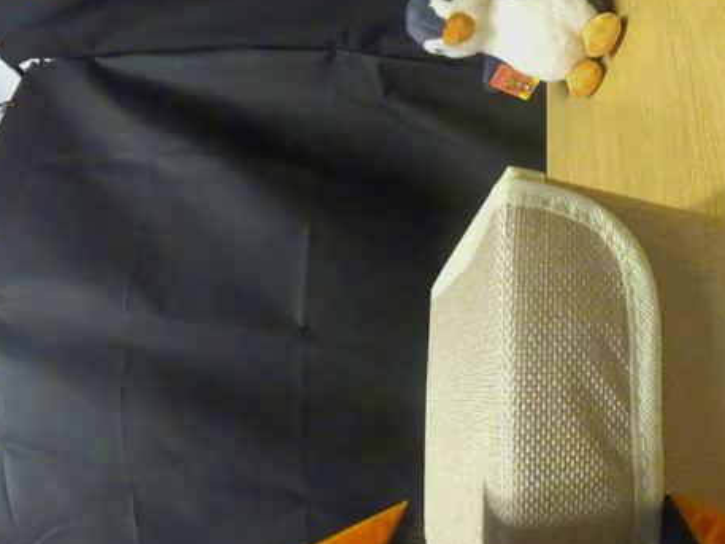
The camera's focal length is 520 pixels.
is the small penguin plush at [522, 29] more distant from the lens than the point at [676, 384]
yes

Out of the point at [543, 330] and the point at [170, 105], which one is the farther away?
the point at [170, 105]

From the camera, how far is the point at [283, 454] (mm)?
Somewhere near 916mm.

